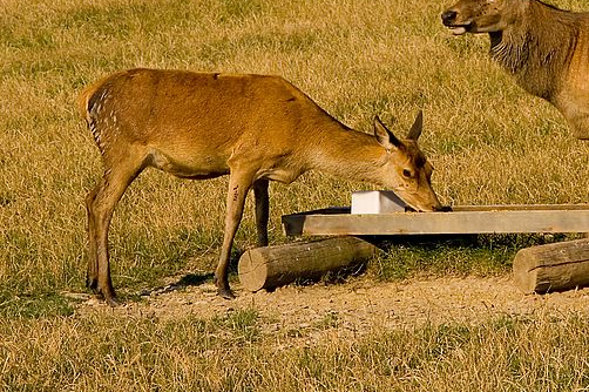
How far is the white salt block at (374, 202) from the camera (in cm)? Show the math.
Edges: (350, 206), (406, 205)
Actual size ~ 40.5 cm
Apparent size = sqrt((406 - 350)**2 + (206 - 205)**2) = 56 px
Focal length ~ 2620 px
Depth = focal length * actual size / apparent size = 2620 * 40.5 / 56 = 1894.8 cm
